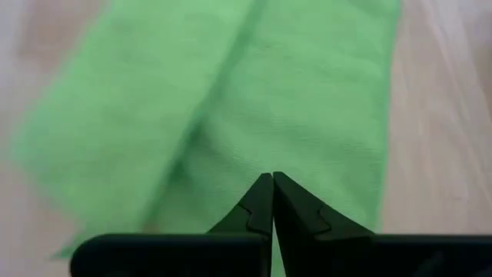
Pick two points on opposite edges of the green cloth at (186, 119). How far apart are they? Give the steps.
Real size ≈ 22.6 cm
Edge pixels: (27, 119), (387, 119)
Size in pixels = 387 − 27 = 360 px
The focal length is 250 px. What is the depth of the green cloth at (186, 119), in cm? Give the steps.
Distance from the camera = focal length × real size ÷ size in pixels = 250 × 22.6 ÷ 360 = 15.7 cm
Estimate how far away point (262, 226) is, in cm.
6.0
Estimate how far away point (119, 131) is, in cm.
14.9
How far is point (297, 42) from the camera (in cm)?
17.9
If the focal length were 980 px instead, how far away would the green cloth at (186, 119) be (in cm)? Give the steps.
Distance from the camera = focal length × real size ÷ size in pixels = 980 × 22.6 ÷ 360 = 61.5 cm
